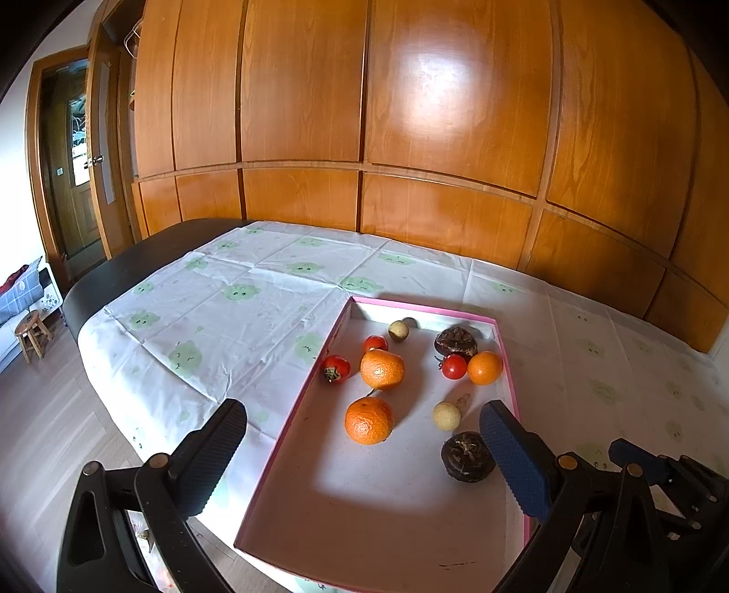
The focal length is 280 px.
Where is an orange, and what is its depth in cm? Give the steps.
Location: (368, 418)
Edge pixels: (344, 420), (393, 420)
Apparent size = 393 − 344 = 49 px
True size ≈ 3.7 cm
Depth = focal length × true size / apparent size = 280 × 3.7 / 49 = 21.1 cm
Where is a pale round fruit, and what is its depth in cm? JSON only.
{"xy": [446, 414], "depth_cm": 21.7}
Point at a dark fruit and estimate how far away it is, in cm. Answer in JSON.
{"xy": [467, 458], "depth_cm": 18.1}
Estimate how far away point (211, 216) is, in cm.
79.7
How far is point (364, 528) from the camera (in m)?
0.157
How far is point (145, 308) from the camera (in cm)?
36.1
